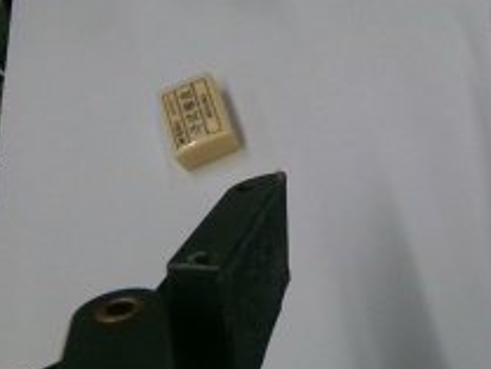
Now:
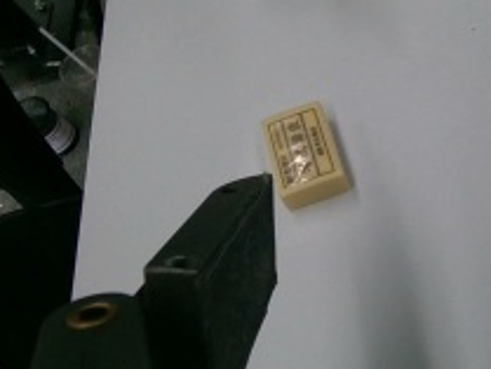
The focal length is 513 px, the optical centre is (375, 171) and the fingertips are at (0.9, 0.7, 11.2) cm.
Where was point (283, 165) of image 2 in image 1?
[175, 129]
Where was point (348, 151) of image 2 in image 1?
[240, 115]
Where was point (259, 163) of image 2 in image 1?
[159, 133]
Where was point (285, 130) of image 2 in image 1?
[178, 99]
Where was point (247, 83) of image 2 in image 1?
[147, 64]
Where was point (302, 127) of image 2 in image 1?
[193, 95]
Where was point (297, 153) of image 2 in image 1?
[188, 118]
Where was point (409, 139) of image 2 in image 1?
[294, 101]
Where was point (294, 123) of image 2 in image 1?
[186, 92]
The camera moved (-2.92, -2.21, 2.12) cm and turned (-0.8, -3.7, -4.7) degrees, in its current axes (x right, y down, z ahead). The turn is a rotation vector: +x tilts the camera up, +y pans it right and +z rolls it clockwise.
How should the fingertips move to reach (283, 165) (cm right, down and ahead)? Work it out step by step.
Same point in image 1: (175, 129)
Lens distortion: small
Corrected for the turn = (175, 129) rotated by (0.8, 3.7, 4.7) degrees = (216, 108)
Parallax in x = 216 - 283 = -67 px
Pixels from centre = 216 - 375 = -159 px
Depth = (focal length * move right - pixels from centre * move ahead) / parallax = (513 * (-2.92) - (-159) * 2.12) / (-67) = (-1497.96 - (-337.08)) / (-67) = -1160.88 / (-67) = 17.3 cm
Right of the camera = (x - centre x) * depth / focal length = (283 - 375) * 17.3 / 513 = -3.1 cm
Down from the camera = (y - centre y) * depth / focal length = (165 - 171) * 17.3 / 513 = -0.2 cm
From the fingertips = (right, down, depth) - fingertips = (-3.1, -0.2, 17.3) - (0.9, 0.7, 11.2) = (-4.0, -0.9, 6.1) cm
Would the fingertips close on that exact spot? no
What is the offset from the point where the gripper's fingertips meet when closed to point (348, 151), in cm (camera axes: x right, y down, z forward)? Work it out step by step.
Same point in image 1: (240, 115)
Lens distortion: small
Corrected for the turn = (240, 115) rotated by (0.8, 3.7, 4.7) degrees = (280, 99)
Parallax in x = 280 - 348 = -68 px
Pixels from centre = 280 - 375 = -95 px
Depth = (focal length * move right - pixels from centre * move ahead) / parallax = (513 * (-2.92) - (-95) * 2.12) / (-68) = (-1497.96 - (-201.4)) / (-68) = -1296.56 / (-68) = 19.1 cm
Right of the camera = (x - centre x) * depth / focal length = (348 - 375) * 19.1 / 513 = -1.0 cm
Down from the camera = (y - centre y) * depth / focal length = (151 - 171) * 19.1 / 513 = -0.7 cm
From the fingertips = (right, down, depth) - fingertips = (-1.0, -0.7, 19.1) - (0.9, 0.7, 11.2) = (-1.9, -1.4, 7.9) cm
Would the fingertips close on that exact spot? no
